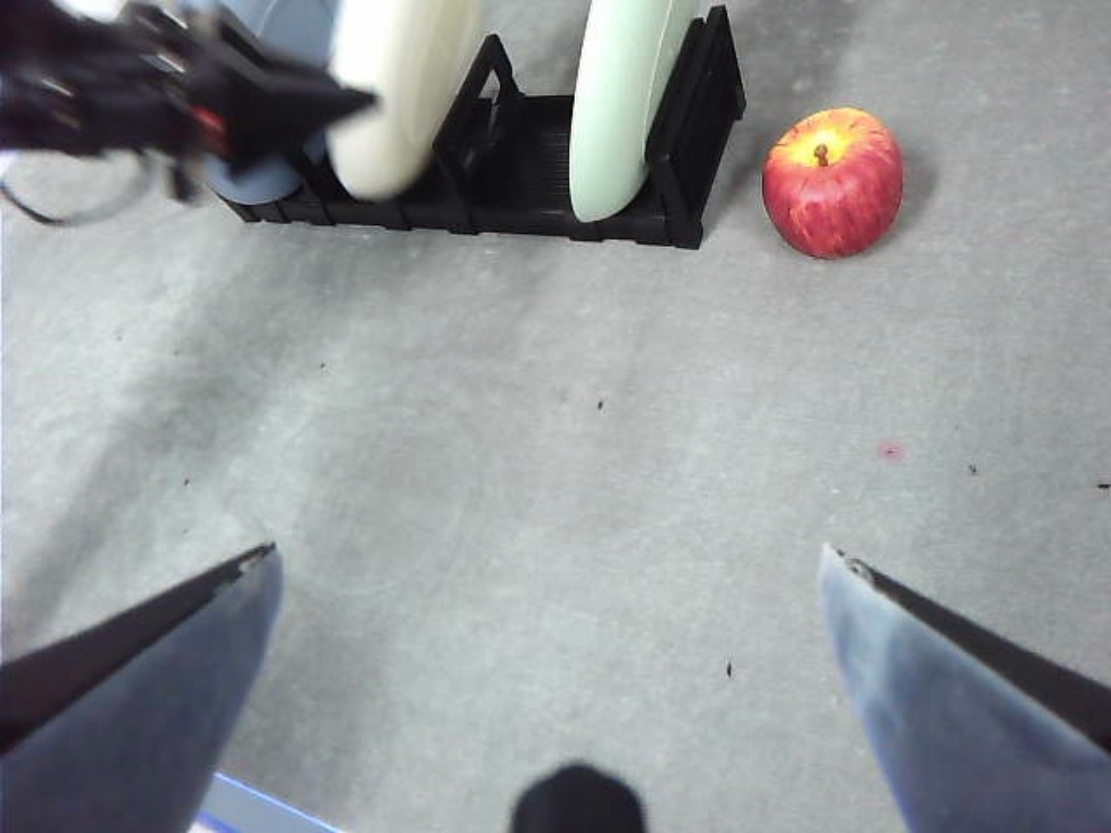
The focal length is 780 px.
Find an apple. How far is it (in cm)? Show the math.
Location: (835, 165)
Endpoints: (832, 110), (832, 257)
Apparent size = 257 − 110 = 147 px
Actual size ≈ 7.6 cm
Depth = focal length × actual size ÷ apparent size = 780 × 7.6 ÷ 147 = 40.3 cm
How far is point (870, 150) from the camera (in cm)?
39.5
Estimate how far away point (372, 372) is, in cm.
53.0
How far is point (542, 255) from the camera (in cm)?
52.6
